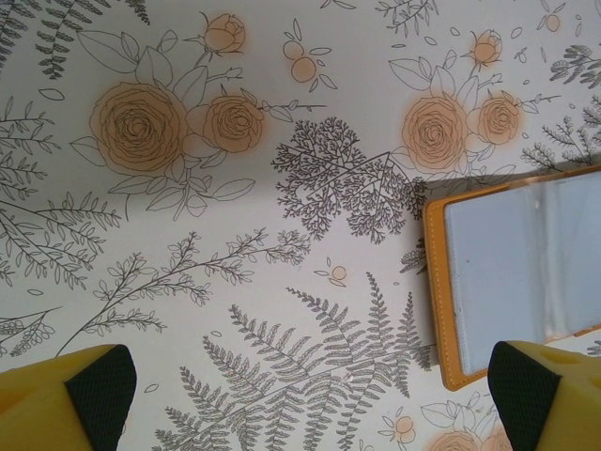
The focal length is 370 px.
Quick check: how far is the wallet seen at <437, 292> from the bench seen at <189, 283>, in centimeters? 12.6 cm
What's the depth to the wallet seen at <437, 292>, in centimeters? 19.3 cm
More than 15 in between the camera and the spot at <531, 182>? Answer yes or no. no
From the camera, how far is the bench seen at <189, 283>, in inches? 6.8 in
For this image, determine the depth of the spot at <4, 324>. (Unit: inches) 6.1 in
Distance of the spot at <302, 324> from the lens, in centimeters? 18.8 cm
